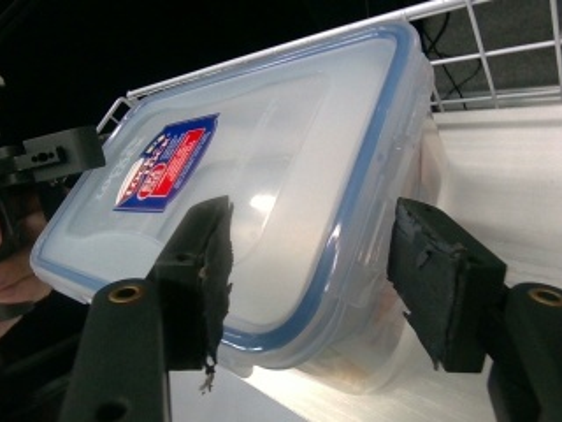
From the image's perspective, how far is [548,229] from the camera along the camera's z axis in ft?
1.010

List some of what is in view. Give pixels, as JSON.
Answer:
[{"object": "container", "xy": [297, 159]}]

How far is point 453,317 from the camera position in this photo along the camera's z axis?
7.2cm

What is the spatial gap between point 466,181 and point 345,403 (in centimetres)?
23.4

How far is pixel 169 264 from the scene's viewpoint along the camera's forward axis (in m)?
0.069

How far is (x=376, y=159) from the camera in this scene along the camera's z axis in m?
0.162

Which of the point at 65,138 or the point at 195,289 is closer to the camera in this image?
the point at 195,289

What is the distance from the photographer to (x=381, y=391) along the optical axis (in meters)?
0.311

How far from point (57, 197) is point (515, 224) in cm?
37.8

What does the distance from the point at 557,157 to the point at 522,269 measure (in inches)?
4.46

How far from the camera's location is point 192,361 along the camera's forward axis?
0.075m

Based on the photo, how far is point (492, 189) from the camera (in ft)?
1.161

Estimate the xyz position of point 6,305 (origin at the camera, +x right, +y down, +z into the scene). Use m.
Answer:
(-0.206, 0.071, 0.281)

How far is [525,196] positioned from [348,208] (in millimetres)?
262

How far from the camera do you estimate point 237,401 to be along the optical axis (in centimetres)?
39.5

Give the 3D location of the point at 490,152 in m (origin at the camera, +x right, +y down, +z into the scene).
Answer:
(0.206, -0.058, 0.376)

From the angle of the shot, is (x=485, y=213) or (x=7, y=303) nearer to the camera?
(x=7, y=303)

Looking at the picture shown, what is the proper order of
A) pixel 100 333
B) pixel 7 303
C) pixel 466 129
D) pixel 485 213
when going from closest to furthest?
pixel 100 333
pixel 7 303
pixel 485 213
pixel 466 129
